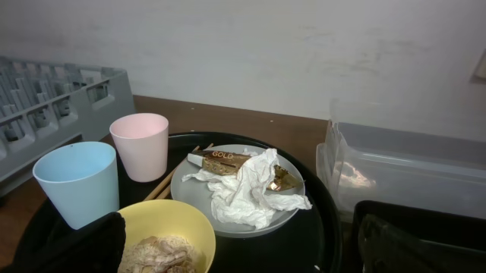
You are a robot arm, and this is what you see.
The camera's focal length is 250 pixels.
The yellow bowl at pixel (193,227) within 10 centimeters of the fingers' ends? No.
